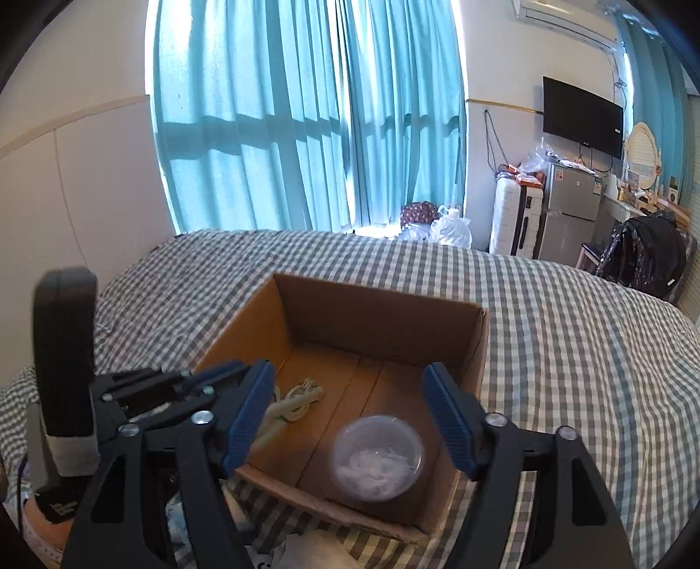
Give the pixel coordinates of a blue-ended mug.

This image doesn't seem to have a blue-ended mug in it.

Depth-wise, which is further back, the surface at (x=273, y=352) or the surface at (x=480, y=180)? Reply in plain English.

The surface at (x=480, y=180) is the more distant one.

